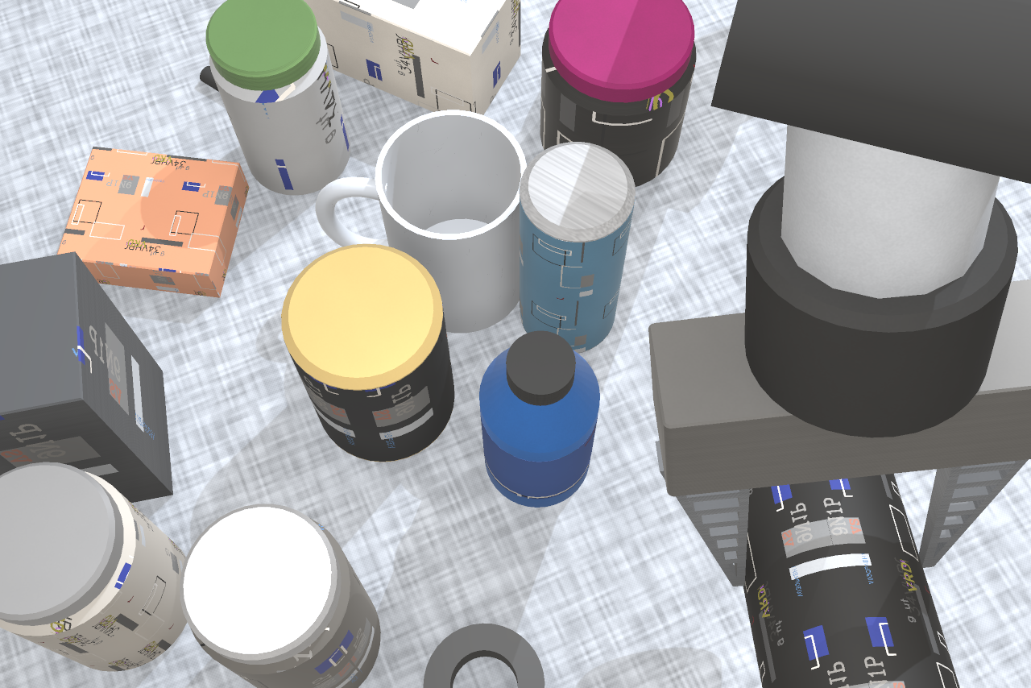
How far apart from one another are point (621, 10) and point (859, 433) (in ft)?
1.16

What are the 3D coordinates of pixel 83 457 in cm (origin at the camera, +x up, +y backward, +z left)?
(-5.2, -53.4, 20.0)

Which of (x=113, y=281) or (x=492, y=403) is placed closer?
(x=492, y=403)

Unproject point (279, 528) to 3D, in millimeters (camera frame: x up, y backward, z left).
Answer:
(-73, -456, 93)

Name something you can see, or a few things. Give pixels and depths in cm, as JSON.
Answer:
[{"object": "mug", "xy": [447, 196], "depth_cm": 64.3}]

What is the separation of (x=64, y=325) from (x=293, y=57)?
0.585 feet

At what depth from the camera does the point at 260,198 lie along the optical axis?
67.7 centimetres

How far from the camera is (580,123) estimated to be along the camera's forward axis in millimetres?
620

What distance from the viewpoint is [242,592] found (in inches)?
17.55

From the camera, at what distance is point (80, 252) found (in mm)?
631

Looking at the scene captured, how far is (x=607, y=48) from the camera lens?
0.60 metres

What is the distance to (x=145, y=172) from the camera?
65.2cm

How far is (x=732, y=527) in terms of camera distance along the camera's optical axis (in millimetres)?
414

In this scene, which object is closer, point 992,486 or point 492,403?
point 992,486

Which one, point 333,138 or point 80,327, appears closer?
point 80,327

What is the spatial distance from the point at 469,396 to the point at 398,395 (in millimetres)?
99

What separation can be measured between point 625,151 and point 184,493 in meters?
0.30

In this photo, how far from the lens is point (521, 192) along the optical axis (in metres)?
0.53
